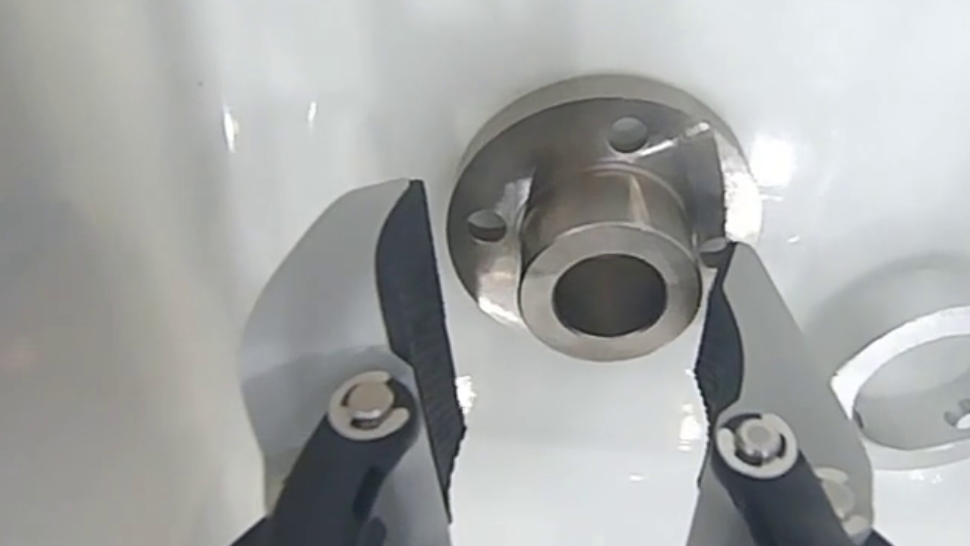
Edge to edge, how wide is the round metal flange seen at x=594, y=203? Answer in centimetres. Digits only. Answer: 4.5
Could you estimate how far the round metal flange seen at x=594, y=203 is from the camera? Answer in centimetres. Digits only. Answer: 11.8
